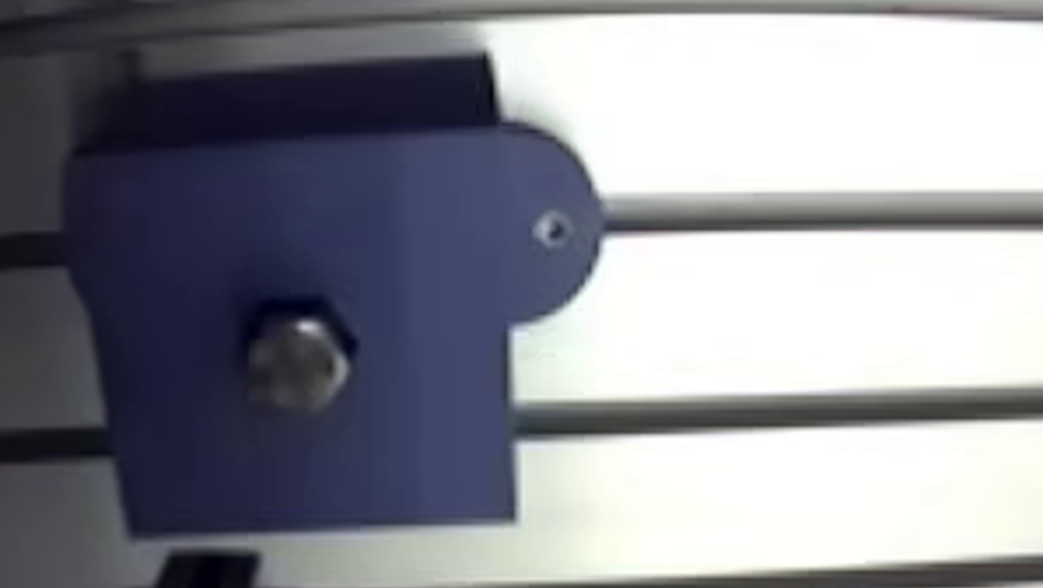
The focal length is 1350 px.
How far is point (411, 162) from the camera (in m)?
0.218
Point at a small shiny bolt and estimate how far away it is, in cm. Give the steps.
Pixel: (295, 351)
Edge pixels: (246, 360), (348, 360)
Size in pixels = 348 - 246 = 102 px
True size ≈ 1.7 cm
Distance = focal length × true size / size in pixels = 1350 × 1.7 / 102 = 22.5 cm
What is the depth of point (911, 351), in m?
0.307
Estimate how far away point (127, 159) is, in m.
0.217
